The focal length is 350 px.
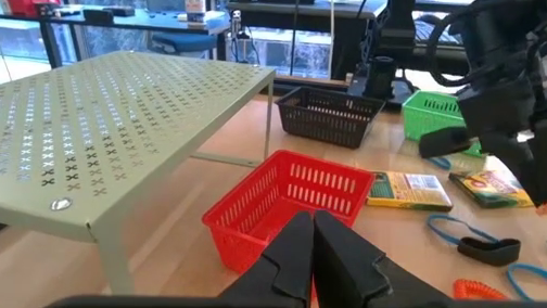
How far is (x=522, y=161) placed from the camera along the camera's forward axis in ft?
1.07

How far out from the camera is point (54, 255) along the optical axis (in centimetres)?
32.2

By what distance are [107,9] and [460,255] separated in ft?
7.80

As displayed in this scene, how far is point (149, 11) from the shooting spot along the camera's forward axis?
2384 mm

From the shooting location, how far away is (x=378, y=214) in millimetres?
395

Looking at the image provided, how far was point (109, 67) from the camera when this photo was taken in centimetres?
39.2

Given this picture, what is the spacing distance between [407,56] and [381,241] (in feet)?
1.41

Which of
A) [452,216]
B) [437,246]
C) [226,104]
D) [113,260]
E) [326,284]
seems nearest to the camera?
[326,284]

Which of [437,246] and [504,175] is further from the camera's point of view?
[504,175]

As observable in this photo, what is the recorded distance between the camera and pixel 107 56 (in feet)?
1.44

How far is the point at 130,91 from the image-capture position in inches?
12.66

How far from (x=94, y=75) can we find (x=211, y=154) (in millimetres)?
191

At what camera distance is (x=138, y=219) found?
14.71 inches

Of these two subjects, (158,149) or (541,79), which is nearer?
(158,149)

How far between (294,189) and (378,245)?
0.365ft

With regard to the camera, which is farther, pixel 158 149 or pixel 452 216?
pixel 452 216

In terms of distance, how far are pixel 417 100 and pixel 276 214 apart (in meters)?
0.39

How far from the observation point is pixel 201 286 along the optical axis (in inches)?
11.65

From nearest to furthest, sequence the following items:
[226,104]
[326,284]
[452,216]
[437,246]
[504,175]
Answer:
1. [326,284]
2. [226,104]
3. [437,246]
4. [452,216]
5. [504,175]

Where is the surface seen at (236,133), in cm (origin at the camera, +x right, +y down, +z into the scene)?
(-6.1, -3.2, 57.9)

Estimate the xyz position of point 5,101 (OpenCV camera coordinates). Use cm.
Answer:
(-21.9, -4.3, 28.9)

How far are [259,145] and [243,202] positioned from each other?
214 millimetres

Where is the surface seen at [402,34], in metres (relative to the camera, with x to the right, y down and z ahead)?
(0.230, -0.214, 0.632)
